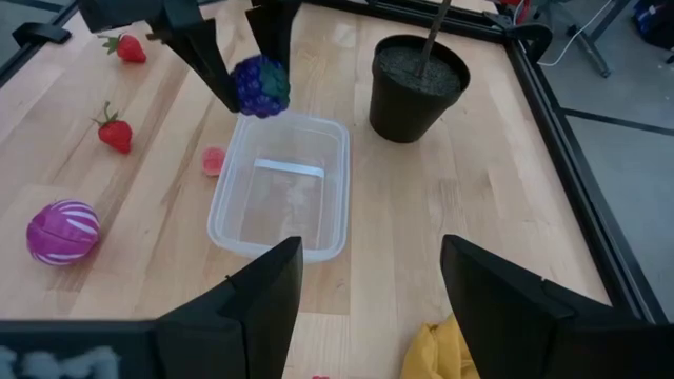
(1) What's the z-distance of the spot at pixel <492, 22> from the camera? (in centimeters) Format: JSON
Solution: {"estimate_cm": 68.0}
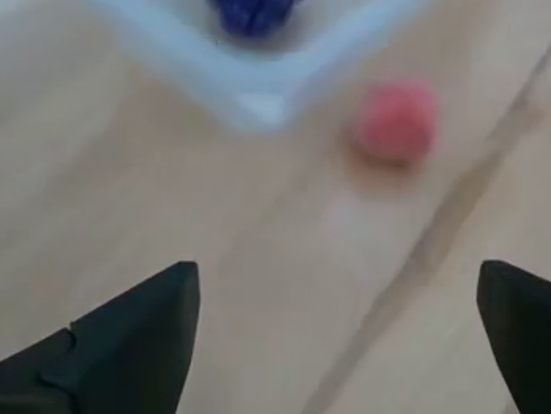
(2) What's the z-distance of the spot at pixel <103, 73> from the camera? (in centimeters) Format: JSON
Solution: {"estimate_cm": 19.8}
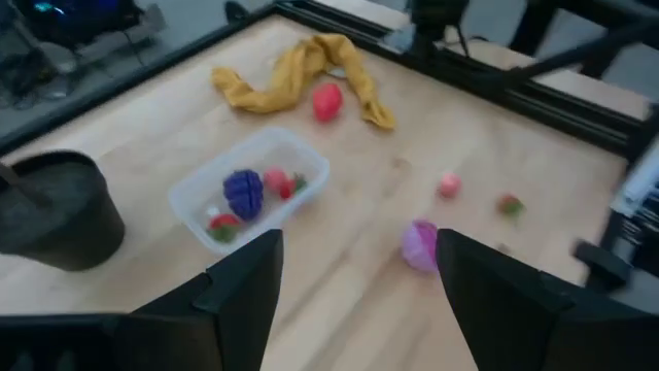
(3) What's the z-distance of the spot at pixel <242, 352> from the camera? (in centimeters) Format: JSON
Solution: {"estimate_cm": 7.1}
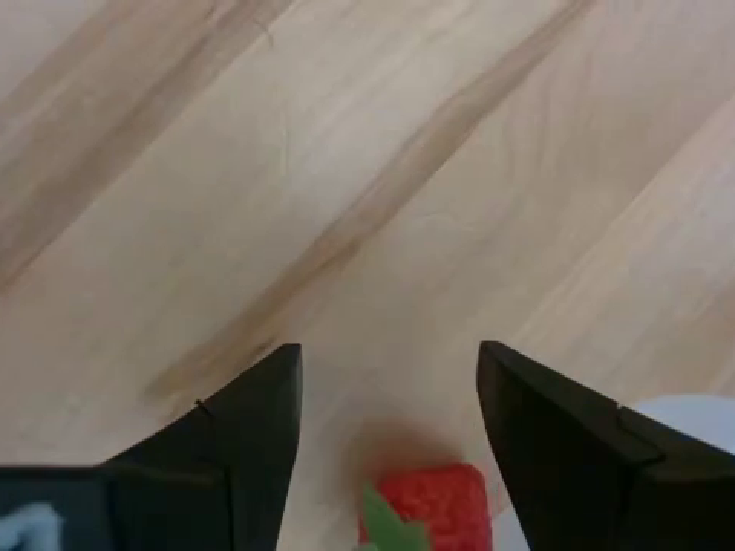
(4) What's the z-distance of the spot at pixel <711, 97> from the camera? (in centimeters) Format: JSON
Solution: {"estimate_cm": 14.0}
